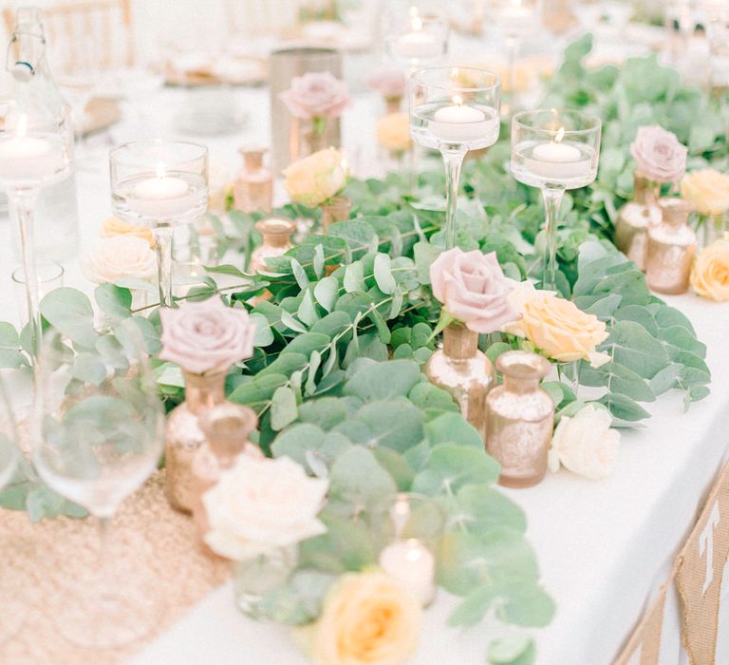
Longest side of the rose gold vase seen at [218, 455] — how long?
10.4 centimetres

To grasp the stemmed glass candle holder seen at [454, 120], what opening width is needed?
7.9 centimetres

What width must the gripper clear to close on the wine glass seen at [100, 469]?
8.3 centimetres

